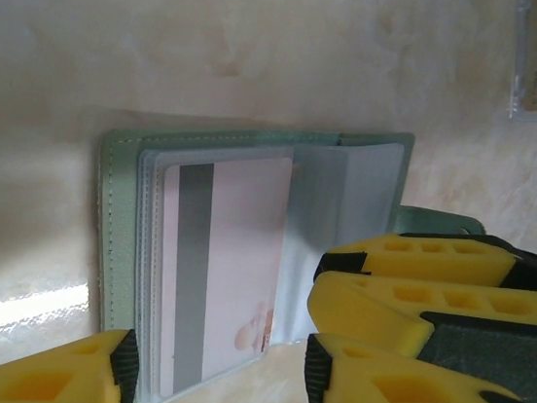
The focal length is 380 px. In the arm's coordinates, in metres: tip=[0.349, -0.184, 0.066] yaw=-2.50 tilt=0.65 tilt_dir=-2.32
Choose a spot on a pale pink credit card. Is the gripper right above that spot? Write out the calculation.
Pale pink credit card: pixel (235, 266)
Going straight down, the gripper lands at: (146, 280)
Gap right in the picture ≈ 0.035 m
Gap up in the picture ≈ -0.004 m
Picture right, in the arm's axes = (cos(yaw), sin(yaw)) = (cos(-2.50), sin(-2.50)) = (-0.801, -0.598)
Picture up, in the arm's axes = (-sin(yaw), cos(yaw)) = (0.598, -0.801)
Move = gap right × picture right + gap up × picture up = 0.035 × (-0.801, -0.598) + (-0.004) × (0.598, -0.801) = (-0.030, -0.018) m
New position = tip + move = (0.349, -0.184) + (-0.030, -0.018) = (0.319, -0.202) m
Distance to move = √((-0.030)² + (-0.018)²) = 0.035 m
Lined up (within 0.02 m)? 0.035 ≥ 0.02, so no
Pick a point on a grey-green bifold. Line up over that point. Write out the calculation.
Grey-green bifold: pixel (119, 227)
Going straight down, the gripper lands at: (146, 280)
Gap right in the picture ≈ -0.005 m
Gap up in the picture ≈ 0.019 m
Picture right, in the arm's axes = (cos(yaw), sin(yaw)) = (cos(-2.50), sin(-2.50)) = (-0.801, -0.598)
Picture up, in the arm's axes = (-sin(yaw), cos(yaw)) = (0.598, -0.801)
Move = gap right × picture right + gap up × picture up = -0.005 × (-0.801, -0.598) + 0.019 × (0.598, -0.801) = (0.015, -0.012) m
New position = tip + move = (0.349, -0.184) + (0.015, -0.012) = (0.364, -0.196) m
Distance to move = √(0.015² + (-0.012)²) = 0.019 m
Lined up already (within 0.02 m)? 0.019 < 0.02, so yes
